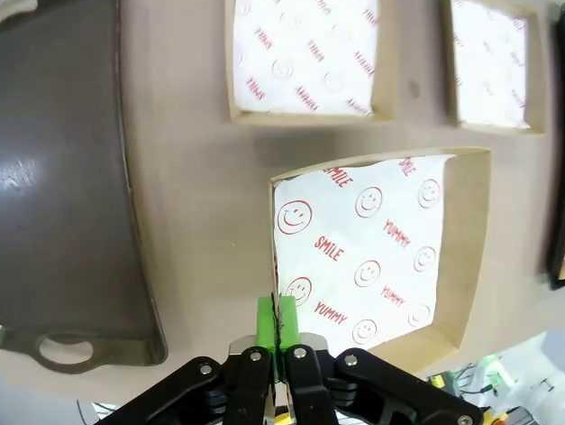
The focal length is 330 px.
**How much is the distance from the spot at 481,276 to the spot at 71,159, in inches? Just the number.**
18.0

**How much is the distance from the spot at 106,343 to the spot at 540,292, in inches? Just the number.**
22.8

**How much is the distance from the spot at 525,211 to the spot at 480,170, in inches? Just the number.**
9.8

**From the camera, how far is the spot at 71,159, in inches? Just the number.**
9.9

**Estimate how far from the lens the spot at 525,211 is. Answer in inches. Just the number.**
12.6

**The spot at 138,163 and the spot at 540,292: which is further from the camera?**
spot at 540,292

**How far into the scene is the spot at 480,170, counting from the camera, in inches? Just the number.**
6.2

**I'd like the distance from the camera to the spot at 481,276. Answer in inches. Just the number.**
13.3

